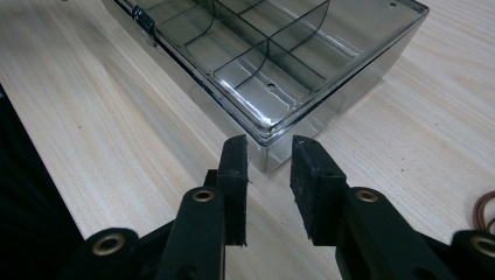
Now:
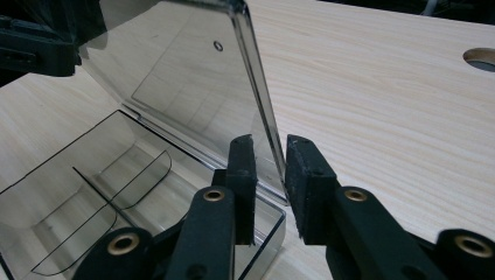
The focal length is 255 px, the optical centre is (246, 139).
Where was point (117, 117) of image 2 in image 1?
out of view
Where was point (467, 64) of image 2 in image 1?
out of view
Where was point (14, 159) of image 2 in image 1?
out of view
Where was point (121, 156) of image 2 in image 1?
out of view
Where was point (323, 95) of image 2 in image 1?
out of view
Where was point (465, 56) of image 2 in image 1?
out of view
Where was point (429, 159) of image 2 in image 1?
out of view
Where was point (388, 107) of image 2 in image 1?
out of view
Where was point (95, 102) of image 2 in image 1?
out of view
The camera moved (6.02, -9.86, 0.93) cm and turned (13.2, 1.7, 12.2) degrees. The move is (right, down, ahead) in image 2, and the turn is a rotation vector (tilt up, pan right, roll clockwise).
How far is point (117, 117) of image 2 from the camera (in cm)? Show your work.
In image 1: out of view, so can't triangulate
Depth by eye ≈ 23.0 cm
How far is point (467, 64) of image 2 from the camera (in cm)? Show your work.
In image 1: out of view, so can't triangulate
Depth by eye ≈ 28.1 cm
